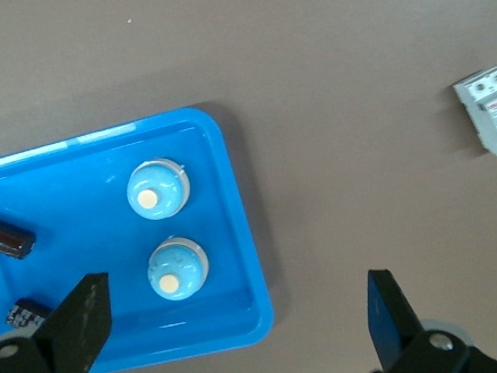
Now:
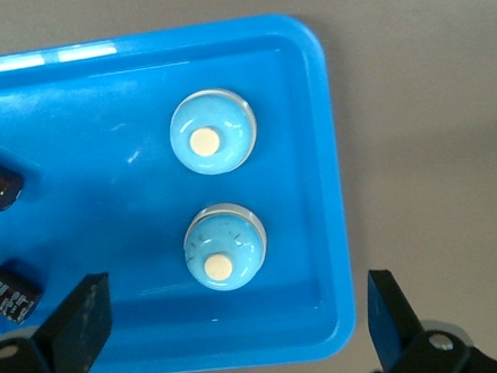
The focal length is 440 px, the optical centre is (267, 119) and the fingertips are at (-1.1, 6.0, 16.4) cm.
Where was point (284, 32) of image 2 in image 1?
[191, 119]
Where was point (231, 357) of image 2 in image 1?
[187, 348]
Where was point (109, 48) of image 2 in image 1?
[83, 140]
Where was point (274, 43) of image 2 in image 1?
[188, 125]
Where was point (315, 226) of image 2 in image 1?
[238, 248]
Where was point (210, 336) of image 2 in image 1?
[171, 335]
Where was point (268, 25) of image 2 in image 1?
[181, 115]
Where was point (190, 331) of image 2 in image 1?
[159, 333]
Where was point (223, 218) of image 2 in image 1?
[171, 249]
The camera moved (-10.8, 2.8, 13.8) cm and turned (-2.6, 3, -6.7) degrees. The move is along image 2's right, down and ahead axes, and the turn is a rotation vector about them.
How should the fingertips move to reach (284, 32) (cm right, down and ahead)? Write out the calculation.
Same point in image 1: (191, 119)
Lens distortion: small
With the camera's turn undone = (191, 119) rotated by (2.6, -3, 6.7) degrees = (169, 89)
Shift in x = 169 - 284 = -115 px
Pixels from centre = 169 - 267 = -98 px
Depth = (focal length * move right - pixels from centre * move ahead) / shift = (440 * (-10.8) - (-98) * 13.8) / (-115) = (-4752 - (-1352.4)) / (-115) = -3399.6 / (-115) = 29.6 cm
Right of the camera = (x - centre x) * depth / focal length = (284 - 267) * 29.6 / 440 = 1.1 cm
Down from the camera = (y - centre y) * depth / focal length = (32 - 119) * 29.6 / 440 = -5.9 cm
From the fingertips = (right, down, depth) - fingertips = (1.1, -5.9, 29.6) - (-1.1, 6.0, 16.4) = (2.2, -11.9, 13.2) cm
Would the fingertips close on that exact spot? no
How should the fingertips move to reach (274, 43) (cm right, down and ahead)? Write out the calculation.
Same point in image 1: (188, 125)
Lens distortion: small
With the camera's turn undone = (188, 125) rotated by (2.6, -3, 6.7) degrees = (165, 94)
Shift in x = 165 - 274 = -109 px
Pixels from centre = 165 - 267 = -102 px
Depth = (focal length * move right - pixels from centre * move ahead) / shift = (440 * (-10.8) - (-102) * 13.8) / (-109) = (-4752 - (-1407.6)) / (-109) = -3344.4 / (-109) = 30.7 cm
Right of the camera = (x - centre x) * depth / focal length = (274 - 267) * 30.7 / 440 = 0.5 cm
Down from the camera = (y - centre y) * depth / focal length = (43 - 119) * 30.7 / 440 = -5.3 cm
From the fingertips = (right, down, depth) - fingertips = (0.5, -5.3, 30.7) - (-1.1, 6.0, 16.4) = (1.6, -11.3, 14.3) cm
Would the fingertips close on that exact spot? no
